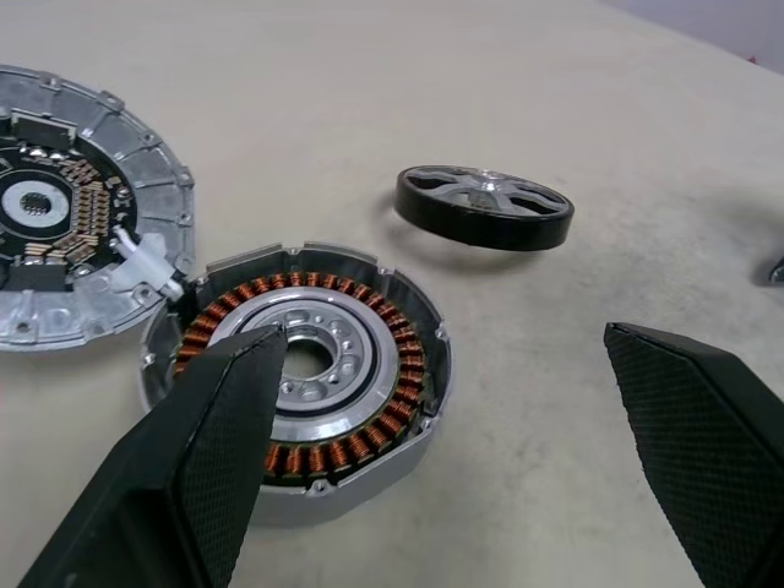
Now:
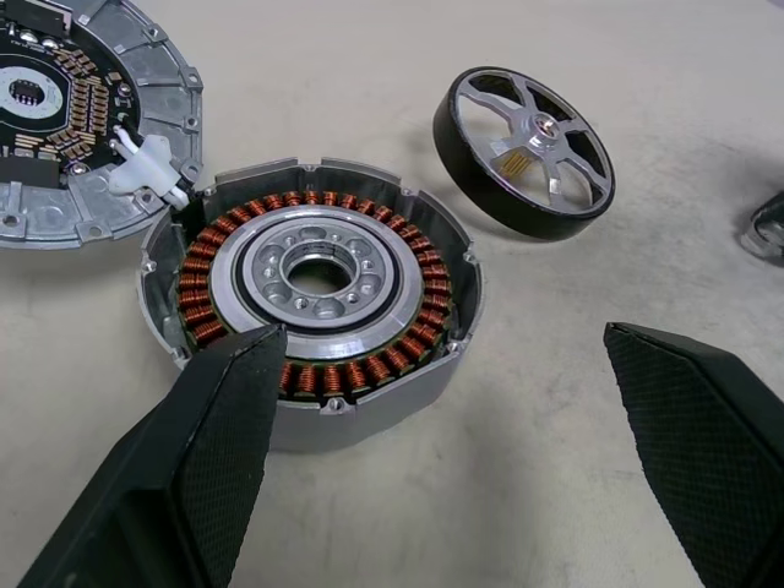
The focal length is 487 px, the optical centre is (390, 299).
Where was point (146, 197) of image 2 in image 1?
[144, 293]
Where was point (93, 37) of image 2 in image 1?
[95, 147]
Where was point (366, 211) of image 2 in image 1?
[346, 290]
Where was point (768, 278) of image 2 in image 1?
[726, 328]
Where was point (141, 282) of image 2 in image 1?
[141, 375]
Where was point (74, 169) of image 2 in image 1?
[78, 271]
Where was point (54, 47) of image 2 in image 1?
[60, 159]
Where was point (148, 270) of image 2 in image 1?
[147, 362]
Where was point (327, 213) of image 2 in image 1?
[310, 295]
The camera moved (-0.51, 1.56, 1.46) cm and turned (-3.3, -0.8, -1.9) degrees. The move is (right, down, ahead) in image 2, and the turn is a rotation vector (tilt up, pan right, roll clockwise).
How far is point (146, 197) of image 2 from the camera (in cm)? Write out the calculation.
Match in image 1: (144, 293)
Lens distortion: small
Without the rotation = (144, 293) rotated by (3.3, 0.8, 1.9) degrees = (153, 257)
Parallax in y = 257 - 197 = 60 px
Pixels from centre = 257 - 299 = -42 px
Depth = (focal length * move down - pixels from centre * move ahead) / parallax = (487 * 1.56 - (-42) * 1.46) / 60 = (759.72 - (-61.32)) / 60 = 821.04 / 60 = 13.7 cm
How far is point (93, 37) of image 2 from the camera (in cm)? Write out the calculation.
Match in image 1: (95, 147)
Lens distortion: small
Without the rotation = (95, 147) rotated by (3.3, 0.8, 1.9) degrees = (104, 107)
Parallax in y = 107 - 37 = 70 px
Pixels from centre = 107 - 299 = -192 px
Depth = (focal length * move down - pixels from centre * move ahead) / parallax = (487 * 1.56 - (-192) * 1.46) / 70 = (759.72 - (-280.32)) / 70 = 1040.04 / 70 = 14.9 cm
